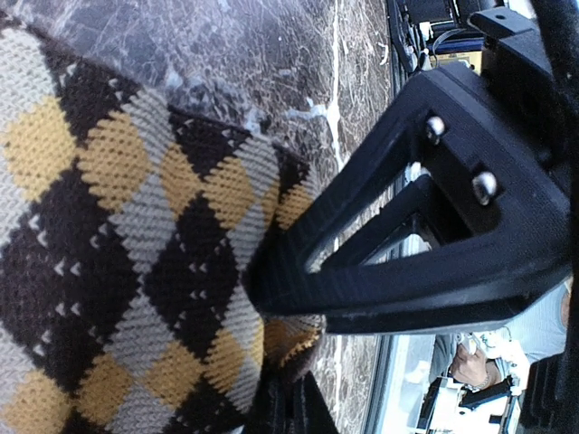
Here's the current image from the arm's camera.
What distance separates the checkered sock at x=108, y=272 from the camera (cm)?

About 4.4 cm from the camera.

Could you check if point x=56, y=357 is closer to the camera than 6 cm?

yes

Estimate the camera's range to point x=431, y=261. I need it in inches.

Somewhere near 2.6 in.

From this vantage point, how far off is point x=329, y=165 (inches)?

It's 5.5 in away.

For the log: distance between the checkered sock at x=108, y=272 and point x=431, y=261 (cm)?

Somewhere around 6.6 cm.

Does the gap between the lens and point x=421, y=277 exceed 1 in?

yes

